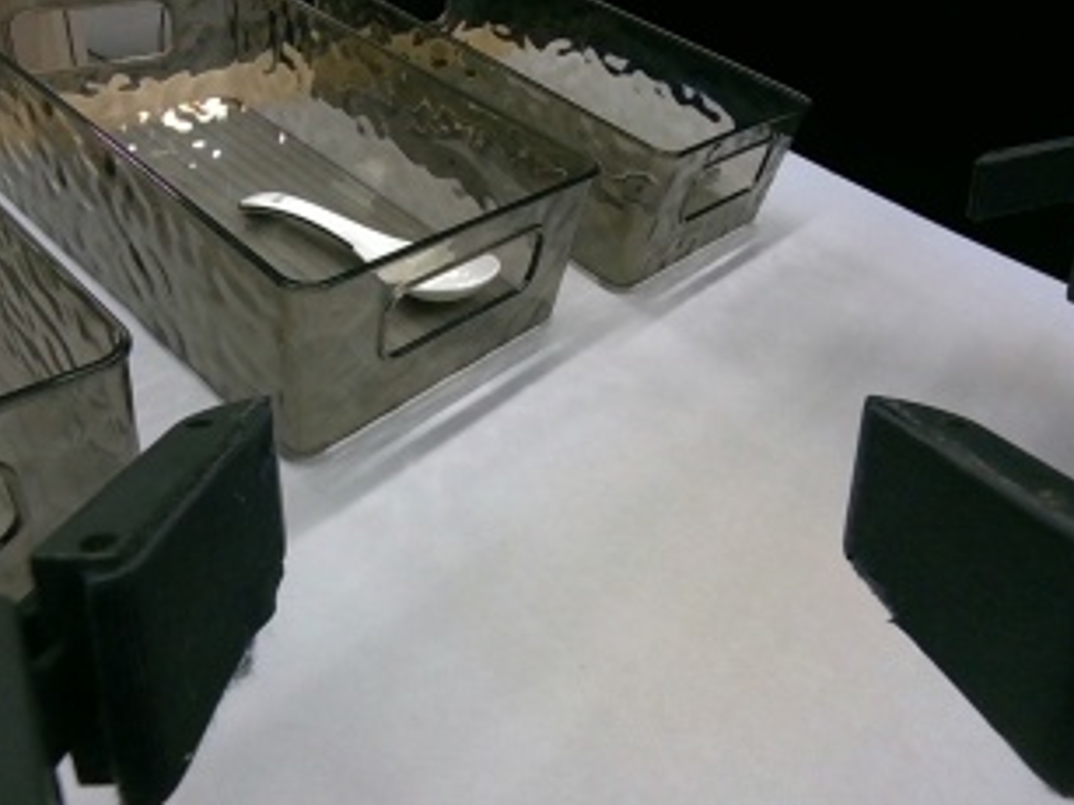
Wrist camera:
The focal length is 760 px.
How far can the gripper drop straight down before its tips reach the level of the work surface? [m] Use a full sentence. The tool tip's height over the work surface is 0.129 metres.
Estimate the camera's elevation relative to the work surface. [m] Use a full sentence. The camera is 0.207 metres above the work surface.
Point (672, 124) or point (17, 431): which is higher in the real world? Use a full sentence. The one that's higher is point (17, 431).
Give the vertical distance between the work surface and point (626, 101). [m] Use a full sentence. Measured up from the work surface, point (626, 101) is at 0.030 metres.
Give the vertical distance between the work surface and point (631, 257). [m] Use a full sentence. Relative to the work surface, the height of point (631, 257) is 0.022 metres.
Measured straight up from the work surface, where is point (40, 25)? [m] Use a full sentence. Relative to the work surface, the height of point (40, 25) is 0.054 metres.
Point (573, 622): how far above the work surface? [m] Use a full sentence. Relative to the work surface, the height of point (573, 622) is 0.000 metres.
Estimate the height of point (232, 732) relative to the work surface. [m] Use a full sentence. Relative to the work surface, the height of point (232, 732) is 0.000 metres.
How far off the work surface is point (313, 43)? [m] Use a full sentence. Relative to the work surface, the height of point (313, 43) is 0.060 metres.
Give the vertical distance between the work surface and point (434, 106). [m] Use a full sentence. Point (434, 106) is 0.064 metres above the work surface.
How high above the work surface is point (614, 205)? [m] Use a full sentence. Relative to the work surface, the height of point (614, 205) is 0.043 metres.
